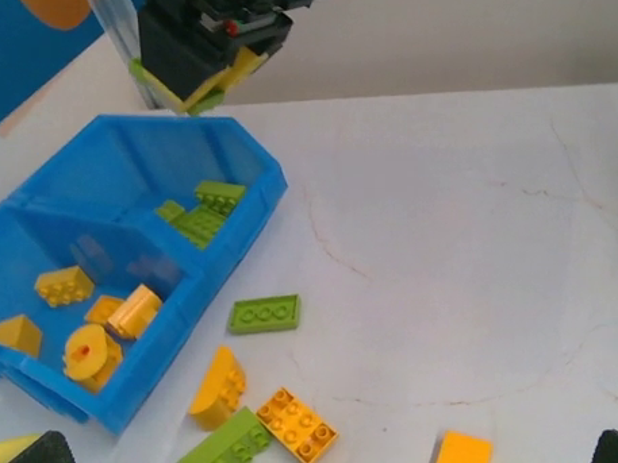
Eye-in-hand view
From where the camera sits, does pixel column 31, row 188 lie nearer than the table near column 469, row 250? Yes or no? Answer: no
What is the depth value of pixel column 164, row 309 (m)? Answer: 0.456 m.
distance from camera to pixel column 192, row 450 (m)? Answer: It's roughly 0.378 m from the lens.
